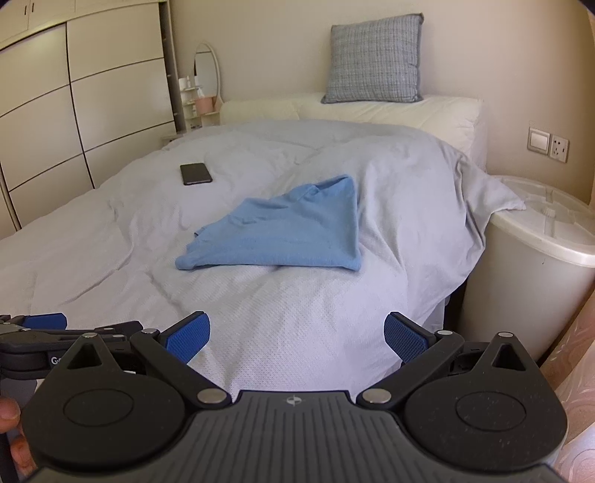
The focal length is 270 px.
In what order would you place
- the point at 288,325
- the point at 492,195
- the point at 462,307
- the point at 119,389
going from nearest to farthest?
1. the point at 119,389
2. the point at 288,325
3. the point at 492,195
4. the point at 462,307

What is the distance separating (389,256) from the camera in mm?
432

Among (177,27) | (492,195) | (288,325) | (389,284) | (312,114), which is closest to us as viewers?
(288,325)

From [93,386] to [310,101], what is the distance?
1.221 m

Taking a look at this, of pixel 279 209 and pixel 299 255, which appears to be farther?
pixel 279 209

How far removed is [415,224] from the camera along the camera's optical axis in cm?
47.3

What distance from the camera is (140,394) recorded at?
2.04 inches

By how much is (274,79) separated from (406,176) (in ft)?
3.713

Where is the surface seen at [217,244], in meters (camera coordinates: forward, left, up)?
(0.451, 0.126, 0.015)

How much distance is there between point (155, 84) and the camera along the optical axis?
68.94 inches

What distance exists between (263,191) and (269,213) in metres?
0.134

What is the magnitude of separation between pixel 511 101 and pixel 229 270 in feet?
3.425

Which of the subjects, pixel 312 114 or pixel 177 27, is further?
pixel 177 27

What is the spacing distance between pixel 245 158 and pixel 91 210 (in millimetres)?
619

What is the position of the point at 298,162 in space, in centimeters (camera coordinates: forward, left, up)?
(75.1, -1.1, 25.5)

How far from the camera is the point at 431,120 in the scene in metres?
0.736

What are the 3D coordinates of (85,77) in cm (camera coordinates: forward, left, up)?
(129.5, 152.7, 128.7)

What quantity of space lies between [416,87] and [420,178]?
495mm

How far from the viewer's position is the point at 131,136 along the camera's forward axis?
1780mm

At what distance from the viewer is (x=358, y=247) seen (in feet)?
1.307

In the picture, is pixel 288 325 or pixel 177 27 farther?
pixel 177 27

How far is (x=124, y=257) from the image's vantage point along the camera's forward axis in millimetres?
533

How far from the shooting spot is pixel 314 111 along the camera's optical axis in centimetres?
103.8
